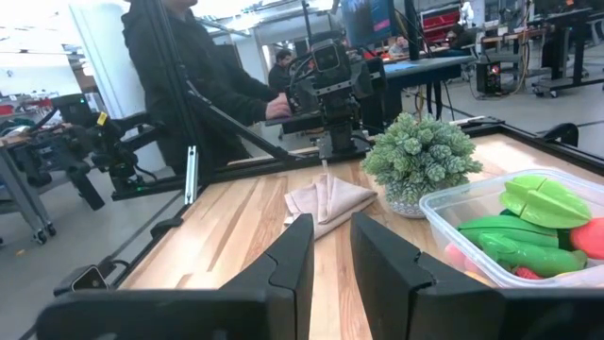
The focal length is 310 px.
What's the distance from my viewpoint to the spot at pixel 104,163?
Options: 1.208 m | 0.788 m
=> 0.788 m
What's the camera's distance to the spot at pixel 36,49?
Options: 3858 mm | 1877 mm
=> 3858 mm
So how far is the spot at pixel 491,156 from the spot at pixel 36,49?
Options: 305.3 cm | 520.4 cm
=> 520.4 cm
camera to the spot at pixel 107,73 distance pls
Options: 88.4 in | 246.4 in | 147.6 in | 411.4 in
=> 147.6 in
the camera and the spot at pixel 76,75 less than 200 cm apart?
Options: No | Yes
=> No
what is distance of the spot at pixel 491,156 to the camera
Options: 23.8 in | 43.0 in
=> 23.8 in
